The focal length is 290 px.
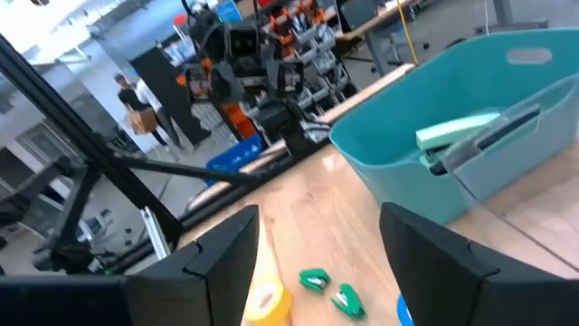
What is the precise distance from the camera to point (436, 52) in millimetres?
2974

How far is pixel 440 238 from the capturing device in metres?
0.075

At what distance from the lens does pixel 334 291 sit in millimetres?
359

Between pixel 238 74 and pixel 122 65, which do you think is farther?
pixel 122 65

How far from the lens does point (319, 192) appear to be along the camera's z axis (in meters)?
0.546

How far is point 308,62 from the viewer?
2228 mm

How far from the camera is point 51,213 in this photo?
2877 millimetres

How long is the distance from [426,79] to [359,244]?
10.81 inches

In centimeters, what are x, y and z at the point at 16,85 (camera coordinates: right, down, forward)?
(-49.2, -14.2, 52.2)

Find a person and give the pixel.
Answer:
(129, 97)

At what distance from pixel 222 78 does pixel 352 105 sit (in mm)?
436

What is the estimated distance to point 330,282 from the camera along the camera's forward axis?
14.63 inches

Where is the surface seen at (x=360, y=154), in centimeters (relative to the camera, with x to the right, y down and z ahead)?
(11.0, -1.7, 46.7)

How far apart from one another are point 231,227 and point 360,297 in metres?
0.301

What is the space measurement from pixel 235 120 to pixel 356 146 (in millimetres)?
2304

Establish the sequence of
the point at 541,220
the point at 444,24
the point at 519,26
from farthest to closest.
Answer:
the point at 444,24 → the point at 519,26 → the point at 541,220

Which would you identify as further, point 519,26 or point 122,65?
point 122,65

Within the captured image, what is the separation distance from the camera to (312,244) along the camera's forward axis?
44.6 centimetres
